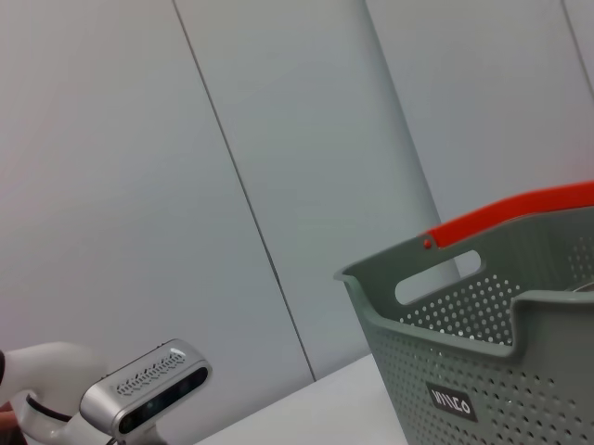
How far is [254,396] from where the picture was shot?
2.774ft

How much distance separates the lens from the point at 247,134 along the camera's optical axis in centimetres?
85.0

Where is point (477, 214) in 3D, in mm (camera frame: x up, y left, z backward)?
(11, -195, -631)

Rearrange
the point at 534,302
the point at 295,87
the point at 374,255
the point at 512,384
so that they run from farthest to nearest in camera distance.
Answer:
the point at 295,87
the point at 374,255
the point at 512,384
the point at 534,302

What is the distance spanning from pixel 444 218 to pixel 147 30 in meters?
0.533

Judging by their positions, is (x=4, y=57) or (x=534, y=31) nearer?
(x=534, y=31)

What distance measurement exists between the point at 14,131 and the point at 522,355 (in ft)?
2.292

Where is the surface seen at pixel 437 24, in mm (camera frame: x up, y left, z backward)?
(272, -183, -769)

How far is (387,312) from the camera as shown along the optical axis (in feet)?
1.928

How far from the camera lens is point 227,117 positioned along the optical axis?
841 mm

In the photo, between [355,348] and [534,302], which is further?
[355,348]

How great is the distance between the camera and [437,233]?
0.618m

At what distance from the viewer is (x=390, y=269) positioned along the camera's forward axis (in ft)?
1.940

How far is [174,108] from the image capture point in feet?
2.681

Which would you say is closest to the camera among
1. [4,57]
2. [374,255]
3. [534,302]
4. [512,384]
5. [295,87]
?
[534,302]

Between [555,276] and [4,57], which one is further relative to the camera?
[4,57]

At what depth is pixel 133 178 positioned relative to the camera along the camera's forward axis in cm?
79.9

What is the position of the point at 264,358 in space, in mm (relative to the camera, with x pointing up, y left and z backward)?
(-203, 59, -852)

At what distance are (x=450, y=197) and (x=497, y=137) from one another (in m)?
0.156

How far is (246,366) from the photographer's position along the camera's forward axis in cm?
84.3

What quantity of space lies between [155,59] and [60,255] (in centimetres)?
30.5

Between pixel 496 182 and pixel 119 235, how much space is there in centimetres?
52.7

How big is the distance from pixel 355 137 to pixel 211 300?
342mm
